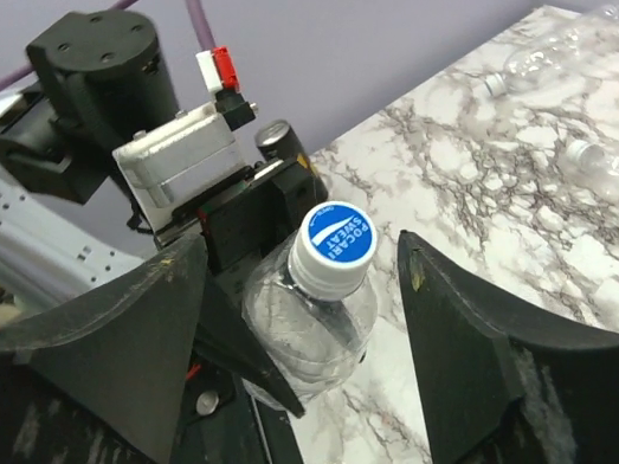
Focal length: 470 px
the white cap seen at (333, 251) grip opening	2.9 centimeters.
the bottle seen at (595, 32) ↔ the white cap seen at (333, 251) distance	67.3 centimeters.
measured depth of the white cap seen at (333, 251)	17.1 centimeters.
